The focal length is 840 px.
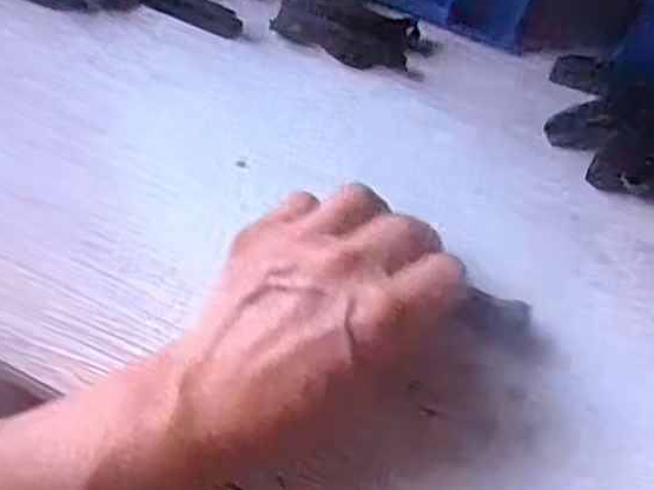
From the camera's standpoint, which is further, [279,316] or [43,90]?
[43,90]

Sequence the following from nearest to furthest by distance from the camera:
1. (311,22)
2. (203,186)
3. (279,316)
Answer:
(279,316), (203,186), (311,22)

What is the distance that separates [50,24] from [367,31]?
0.177m

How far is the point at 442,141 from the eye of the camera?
447 mm

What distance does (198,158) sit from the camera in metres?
0.431

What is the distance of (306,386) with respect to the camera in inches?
12.57

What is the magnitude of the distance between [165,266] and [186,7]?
0.158 m

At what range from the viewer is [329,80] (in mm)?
455

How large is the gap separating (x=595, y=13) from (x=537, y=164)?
0.267ft

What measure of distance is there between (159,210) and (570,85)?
233mm

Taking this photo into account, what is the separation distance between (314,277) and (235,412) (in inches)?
2.37

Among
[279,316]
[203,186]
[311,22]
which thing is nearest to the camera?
[279,316]

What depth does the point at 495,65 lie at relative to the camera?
47.2 cm

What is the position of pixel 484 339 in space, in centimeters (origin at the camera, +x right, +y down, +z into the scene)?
(7.1, 4.3, 38.8)

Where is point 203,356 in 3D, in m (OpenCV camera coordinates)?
(-0.049, 0.044, 0.329)

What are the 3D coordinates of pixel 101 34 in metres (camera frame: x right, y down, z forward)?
(-0.126, -0.118, 0.459)

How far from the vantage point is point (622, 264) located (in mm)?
426

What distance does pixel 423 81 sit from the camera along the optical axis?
18.33 inches

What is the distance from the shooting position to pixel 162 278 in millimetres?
394

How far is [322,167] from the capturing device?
43.0 cm

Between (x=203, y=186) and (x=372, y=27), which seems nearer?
(x=203, y=186)

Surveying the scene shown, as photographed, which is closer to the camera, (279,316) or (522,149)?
(279,316)

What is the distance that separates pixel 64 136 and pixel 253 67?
0.109 m
